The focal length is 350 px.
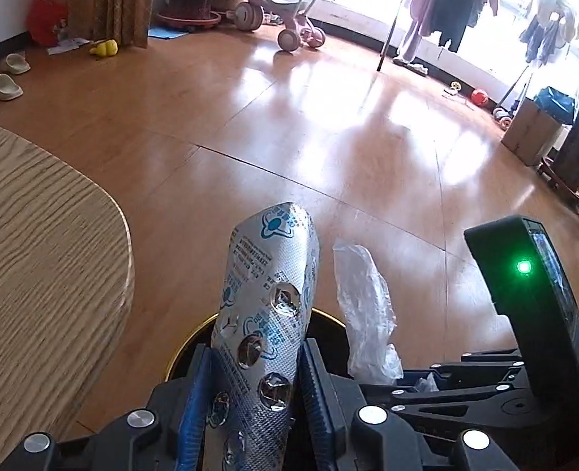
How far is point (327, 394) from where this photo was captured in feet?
0.28

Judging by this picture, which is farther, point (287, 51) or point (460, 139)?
point (287, 51)

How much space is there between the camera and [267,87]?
1447mm

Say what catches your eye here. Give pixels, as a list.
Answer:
- bin (189, 346)

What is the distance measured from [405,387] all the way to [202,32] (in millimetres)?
2292

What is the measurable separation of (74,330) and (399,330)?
72.0cm

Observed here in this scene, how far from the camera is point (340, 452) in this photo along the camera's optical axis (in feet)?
0.22

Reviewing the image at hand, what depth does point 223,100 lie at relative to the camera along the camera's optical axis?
1.26m

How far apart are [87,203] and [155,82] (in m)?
1.32

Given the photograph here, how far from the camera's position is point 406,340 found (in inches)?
28.47

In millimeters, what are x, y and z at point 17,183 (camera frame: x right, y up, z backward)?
(-172, 38, -172)

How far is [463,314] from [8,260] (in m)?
0.94

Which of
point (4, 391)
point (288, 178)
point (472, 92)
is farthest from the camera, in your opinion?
point (472, 92)

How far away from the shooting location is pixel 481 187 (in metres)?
1.39

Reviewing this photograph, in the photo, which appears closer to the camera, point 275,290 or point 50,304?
point 275,290

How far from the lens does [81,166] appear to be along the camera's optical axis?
82.6 centimetres

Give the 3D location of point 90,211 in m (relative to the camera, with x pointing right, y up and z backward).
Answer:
(-0.113, 0.016, -0.175)

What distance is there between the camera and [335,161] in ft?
3.75
